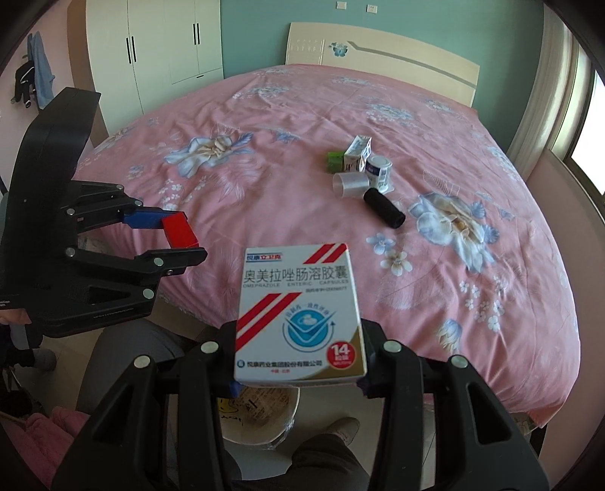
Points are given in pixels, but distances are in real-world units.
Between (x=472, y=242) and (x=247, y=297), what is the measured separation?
0.465 meters

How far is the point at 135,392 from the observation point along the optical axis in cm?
4.6

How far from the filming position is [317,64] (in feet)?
5.561

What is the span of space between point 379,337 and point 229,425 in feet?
1.708

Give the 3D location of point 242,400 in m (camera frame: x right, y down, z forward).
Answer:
(-0.188, 0.500, 0.618)

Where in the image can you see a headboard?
[378, 45]

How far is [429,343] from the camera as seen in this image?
26.3cm

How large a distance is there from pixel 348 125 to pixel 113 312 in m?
0.773

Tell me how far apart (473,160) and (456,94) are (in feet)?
4.854

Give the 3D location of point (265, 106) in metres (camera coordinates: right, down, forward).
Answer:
(-0.130, -0.526, 0.746)

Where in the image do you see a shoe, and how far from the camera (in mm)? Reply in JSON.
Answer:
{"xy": [340, 429], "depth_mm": 541}

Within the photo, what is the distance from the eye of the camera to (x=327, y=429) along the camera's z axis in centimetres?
56.1

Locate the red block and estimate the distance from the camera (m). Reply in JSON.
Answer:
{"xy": [177, 230], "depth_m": 0.168}

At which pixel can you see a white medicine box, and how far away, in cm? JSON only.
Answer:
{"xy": [300, 313], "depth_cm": 7.8}

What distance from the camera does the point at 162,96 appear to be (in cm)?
158.8

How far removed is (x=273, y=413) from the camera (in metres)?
0.599

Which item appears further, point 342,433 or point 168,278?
point 342,433

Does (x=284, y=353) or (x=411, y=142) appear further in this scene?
(x=411, y=142)

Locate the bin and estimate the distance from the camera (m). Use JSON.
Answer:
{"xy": [261, 419], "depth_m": 0.580}

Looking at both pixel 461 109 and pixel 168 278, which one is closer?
pixel 168 278

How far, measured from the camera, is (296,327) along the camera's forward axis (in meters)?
0.075

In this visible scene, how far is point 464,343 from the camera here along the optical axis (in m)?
0.255
